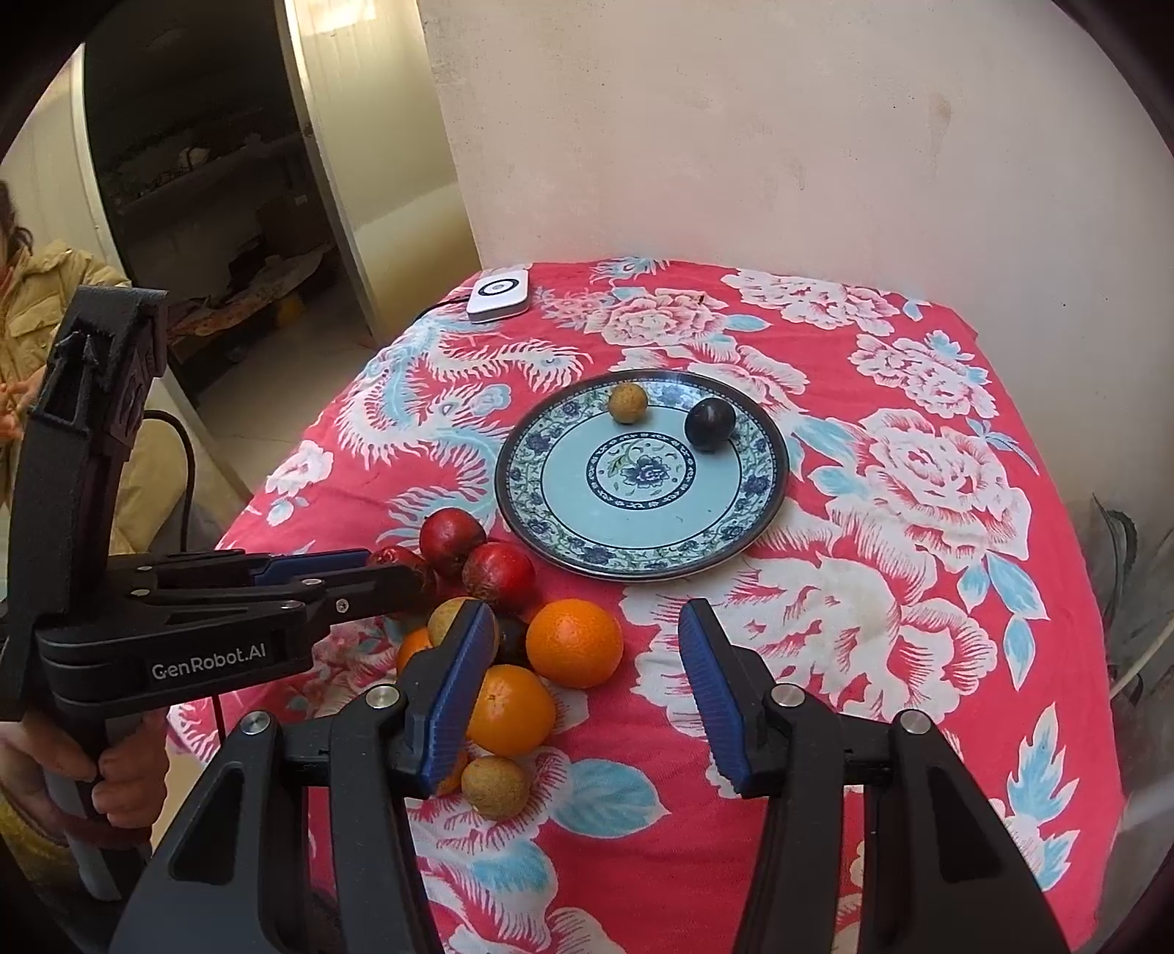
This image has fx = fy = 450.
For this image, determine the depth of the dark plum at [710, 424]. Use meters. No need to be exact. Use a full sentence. In camera coordinates, the dark plum at [710, 424] has a depth of 0.22 m.
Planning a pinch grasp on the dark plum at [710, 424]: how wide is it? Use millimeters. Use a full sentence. The dark plum at [710, 424] has a width of 25 mm.
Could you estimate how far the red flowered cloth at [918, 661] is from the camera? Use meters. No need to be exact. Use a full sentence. The camera sees the red flowered cloth at [918, 661] at a depth of 0.14 m.
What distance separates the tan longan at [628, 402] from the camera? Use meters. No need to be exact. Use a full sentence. The tan longan at [628, 402] has a depth from the camera of 0.25 m.
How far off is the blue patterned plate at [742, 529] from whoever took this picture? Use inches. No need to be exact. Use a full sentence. The estimated depth of the blue patterned plate at [742, 529] from the camera is 8 in.
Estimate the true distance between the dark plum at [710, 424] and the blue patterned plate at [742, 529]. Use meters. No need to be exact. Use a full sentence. The distance from the dark plum at [710, 424] to the blue patterned plate at [742, 529] is 0.06 m.
